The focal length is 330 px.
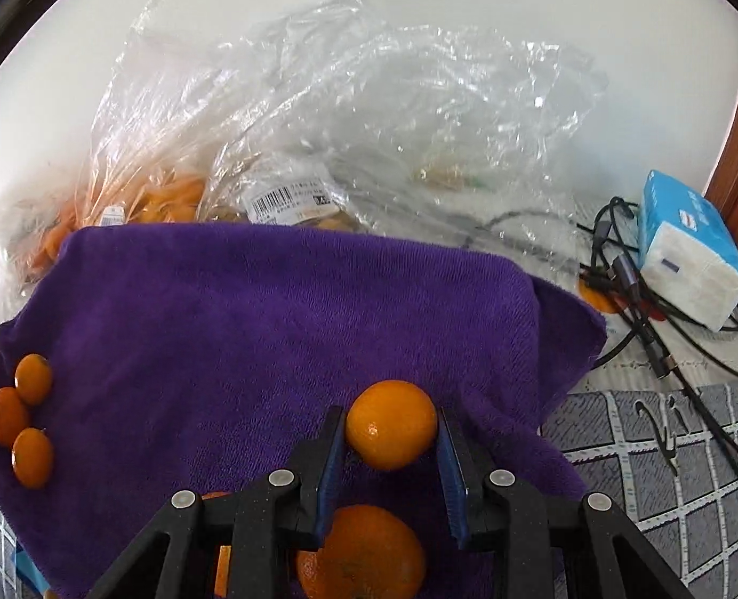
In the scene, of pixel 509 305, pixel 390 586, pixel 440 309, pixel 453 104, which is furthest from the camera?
pixel 453 104

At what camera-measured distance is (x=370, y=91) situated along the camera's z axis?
0.183 metres

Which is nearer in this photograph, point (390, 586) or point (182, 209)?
point (390, 586)

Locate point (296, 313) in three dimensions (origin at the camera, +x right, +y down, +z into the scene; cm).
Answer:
(-3.7, 0.7, 16.4)

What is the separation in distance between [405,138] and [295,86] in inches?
3.61

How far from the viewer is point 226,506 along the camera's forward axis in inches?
2.56

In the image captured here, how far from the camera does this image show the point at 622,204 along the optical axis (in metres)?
0.240

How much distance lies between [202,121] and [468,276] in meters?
0.242

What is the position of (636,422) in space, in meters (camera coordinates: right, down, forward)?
(0.130, 0.057, 0.112)

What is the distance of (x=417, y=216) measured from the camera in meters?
0.179

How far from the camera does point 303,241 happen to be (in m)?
0.159

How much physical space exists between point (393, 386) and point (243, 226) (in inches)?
4.63

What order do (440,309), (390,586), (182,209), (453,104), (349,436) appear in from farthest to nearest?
(182,209) → (453,104) → (440,309) → (349,436) → (390,586)

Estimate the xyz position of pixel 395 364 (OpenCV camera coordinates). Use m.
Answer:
(0.012, 0.029, 0.143)

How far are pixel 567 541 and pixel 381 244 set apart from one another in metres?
0.135

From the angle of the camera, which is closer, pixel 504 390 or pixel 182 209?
pixel 504 390

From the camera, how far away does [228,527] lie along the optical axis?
0.191ft

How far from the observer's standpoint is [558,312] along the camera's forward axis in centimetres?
13.7

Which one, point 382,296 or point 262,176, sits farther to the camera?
point 262,176

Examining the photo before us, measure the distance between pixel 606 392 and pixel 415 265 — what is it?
11.3cm

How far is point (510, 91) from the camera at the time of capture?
141mm

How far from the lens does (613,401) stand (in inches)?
4.73

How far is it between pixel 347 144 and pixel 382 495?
19.6 cm
